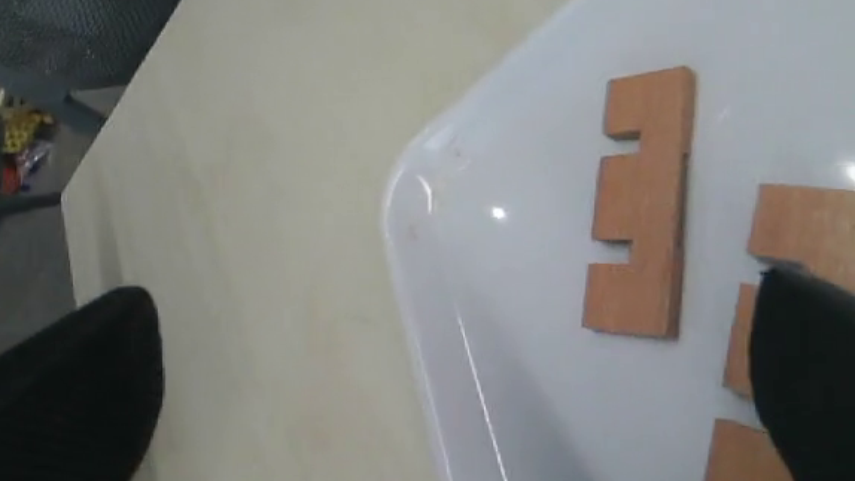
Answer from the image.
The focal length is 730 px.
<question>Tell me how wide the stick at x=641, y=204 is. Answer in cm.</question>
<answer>Something like 2.5 cm.</answer>
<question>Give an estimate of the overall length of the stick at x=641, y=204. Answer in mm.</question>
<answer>It measures roughly 75 mm.</answer>
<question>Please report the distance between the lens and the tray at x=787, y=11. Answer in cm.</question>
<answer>I'd say 19.7 cm.</answer>
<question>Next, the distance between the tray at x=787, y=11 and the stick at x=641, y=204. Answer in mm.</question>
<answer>About 64 mm.</answer>
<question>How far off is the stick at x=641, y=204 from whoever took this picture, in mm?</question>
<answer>About 203 mm.</answer>
